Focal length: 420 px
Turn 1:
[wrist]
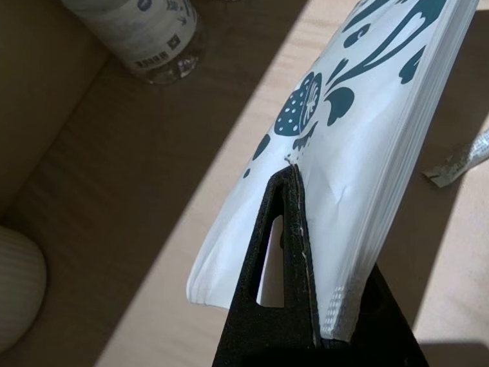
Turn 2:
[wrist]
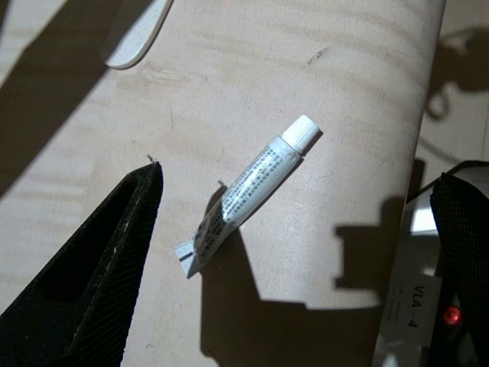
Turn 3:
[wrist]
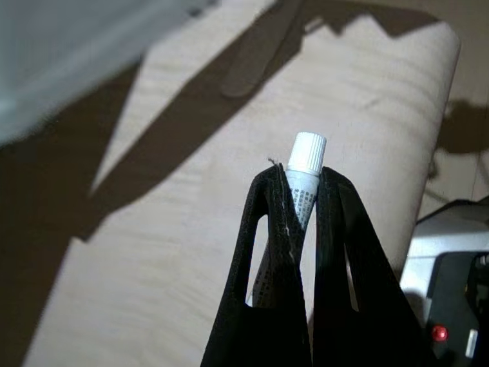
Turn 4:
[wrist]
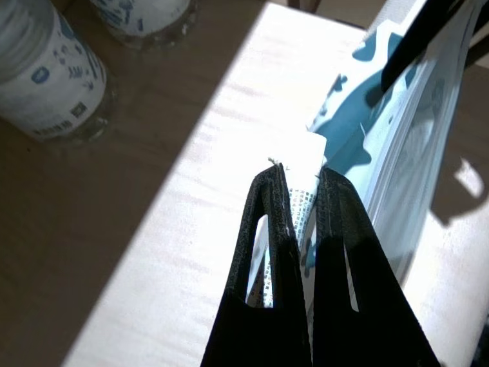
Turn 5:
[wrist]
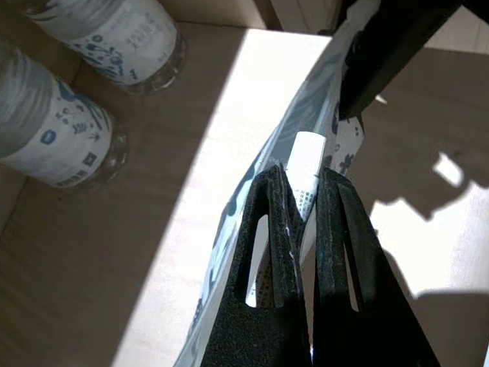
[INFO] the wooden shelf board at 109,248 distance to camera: 309 millimetres
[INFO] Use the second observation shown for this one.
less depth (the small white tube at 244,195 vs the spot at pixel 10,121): The small white tube at 244,195
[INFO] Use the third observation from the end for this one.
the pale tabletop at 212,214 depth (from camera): 266 millimetres
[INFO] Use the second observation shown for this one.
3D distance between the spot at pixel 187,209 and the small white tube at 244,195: 28 millimetres
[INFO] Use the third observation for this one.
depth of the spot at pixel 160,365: 249 millimetres
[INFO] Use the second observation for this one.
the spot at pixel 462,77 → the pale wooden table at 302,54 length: 876 millimetres
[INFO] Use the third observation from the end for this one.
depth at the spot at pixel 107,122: 307 millimetres
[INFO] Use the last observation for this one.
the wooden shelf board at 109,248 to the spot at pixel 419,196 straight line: 216 millimetres
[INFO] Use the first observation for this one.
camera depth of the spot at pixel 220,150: 294 millimetres
